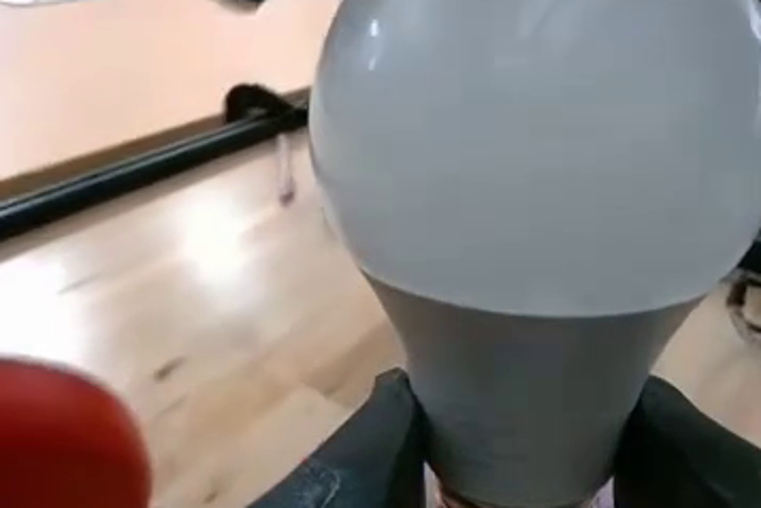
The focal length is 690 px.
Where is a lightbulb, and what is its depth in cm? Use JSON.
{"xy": [544, 135], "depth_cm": 6.8}
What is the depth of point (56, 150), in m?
0.679
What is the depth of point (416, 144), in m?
0.072
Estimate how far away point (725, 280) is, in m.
0.584
